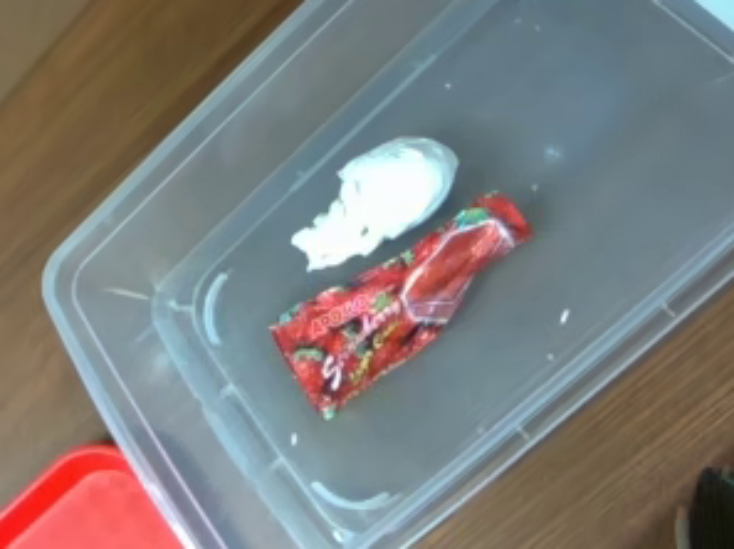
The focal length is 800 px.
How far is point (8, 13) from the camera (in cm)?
49.4
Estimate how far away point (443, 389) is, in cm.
38.5
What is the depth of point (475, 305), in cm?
38.9
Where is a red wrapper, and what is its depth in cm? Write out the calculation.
Position in the image: (369, 322)
Endpoints: (294, 374), (518, 211)
Apparent size = √((518 − 294)² + (374 − 211)²) = 277 px
Physical size ≈ 13.5 cm
Depth = focal length × physical size / apparent size = 800 × 13.5 / 277 = 39.0 cm
